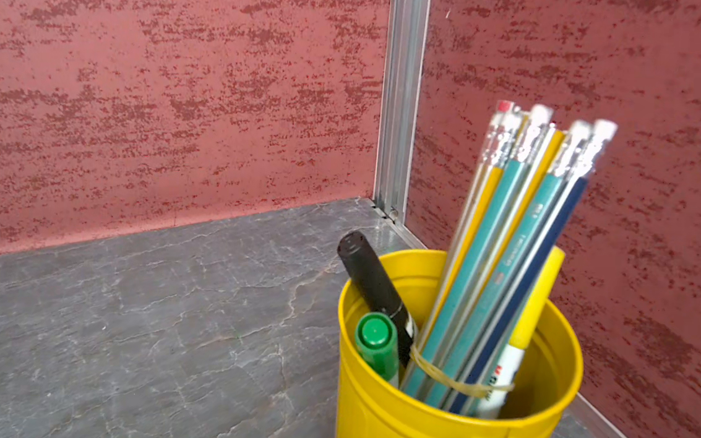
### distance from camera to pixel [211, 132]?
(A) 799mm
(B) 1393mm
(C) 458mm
(C)

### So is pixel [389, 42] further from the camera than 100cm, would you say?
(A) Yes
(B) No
(B)

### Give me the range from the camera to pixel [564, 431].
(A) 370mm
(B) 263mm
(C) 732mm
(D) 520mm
(B)

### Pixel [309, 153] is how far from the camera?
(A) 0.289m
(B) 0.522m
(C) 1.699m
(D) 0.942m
(B)

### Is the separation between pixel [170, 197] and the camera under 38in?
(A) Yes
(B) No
(A)

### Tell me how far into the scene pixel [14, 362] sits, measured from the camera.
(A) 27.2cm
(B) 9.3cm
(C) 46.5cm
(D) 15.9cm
(A)

